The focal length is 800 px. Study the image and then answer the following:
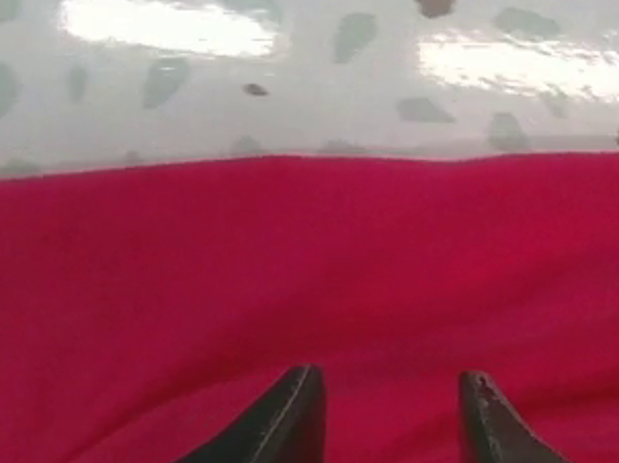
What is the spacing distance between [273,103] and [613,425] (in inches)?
4.97

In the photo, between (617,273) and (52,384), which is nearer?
(617,273)

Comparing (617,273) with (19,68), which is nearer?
(617,273)

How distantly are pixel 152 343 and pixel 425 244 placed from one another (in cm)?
7.7

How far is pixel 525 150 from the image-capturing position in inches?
8.24

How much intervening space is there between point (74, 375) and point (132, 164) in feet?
0.193

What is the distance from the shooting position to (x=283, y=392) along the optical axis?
0.422 ft

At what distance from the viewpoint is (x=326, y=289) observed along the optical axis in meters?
0.212

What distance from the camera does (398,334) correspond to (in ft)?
0.698

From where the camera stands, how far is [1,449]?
228mm

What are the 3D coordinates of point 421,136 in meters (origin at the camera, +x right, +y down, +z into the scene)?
(0.030, -0.025, 0.212)

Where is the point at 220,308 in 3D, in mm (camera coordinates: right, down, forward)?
(-23, 20, 216)

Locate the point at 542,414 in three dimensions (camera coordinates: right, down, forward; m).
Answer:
(0.063, 0.050, 0.210)

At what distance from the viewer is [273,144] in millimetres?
216

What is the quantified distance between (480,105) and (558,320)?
6.1cm

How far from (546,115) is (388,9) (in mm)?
50

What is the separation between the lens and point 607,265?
0.202m

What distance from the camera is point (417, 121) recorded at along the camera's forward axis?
0.694ft

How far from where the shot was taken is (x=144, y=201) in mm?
218
